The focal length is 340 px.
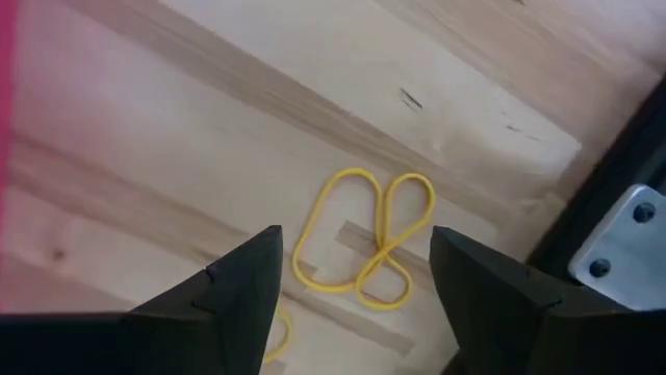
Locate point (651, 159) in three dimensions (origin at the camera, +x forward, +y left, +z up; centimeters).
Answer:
(14.9, -14.3, 1.2)

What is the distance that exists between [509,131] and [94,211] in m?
0.195

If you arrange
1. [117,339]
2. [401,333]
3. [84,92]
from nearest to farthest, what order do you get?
[117,339], [84,92], [401,333]

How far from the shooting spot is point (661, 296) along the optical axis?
15.8cm

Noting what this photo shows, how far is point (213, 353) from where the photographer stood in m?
0.055

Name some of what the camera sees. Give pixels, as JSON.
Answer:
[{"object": "yellow band", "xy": [363, 242]}]

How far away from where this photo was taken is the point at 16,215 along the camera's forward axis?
0.488 ft

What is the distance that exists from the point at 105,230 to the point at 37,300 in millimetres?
51

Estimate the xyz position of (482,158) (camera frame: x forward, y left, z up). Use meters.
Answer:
(0.161, -0.072, 0.013)

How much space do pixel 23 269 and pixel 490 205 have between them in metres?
0.225

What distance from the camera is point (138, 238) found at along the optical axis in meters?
0.157

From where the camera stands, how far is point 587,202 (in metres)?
0.164

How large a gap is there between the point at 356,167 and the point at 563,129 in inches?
4.00

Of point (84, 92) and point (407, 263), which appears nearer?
point (84, 92)

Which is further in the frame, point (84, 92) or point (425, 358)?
point (425, 358)

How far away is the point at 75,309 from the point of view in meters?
0.164

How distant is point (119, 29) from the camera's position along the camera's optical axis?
13.3cm

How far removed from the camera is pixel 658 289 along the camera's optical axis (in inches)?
6.17
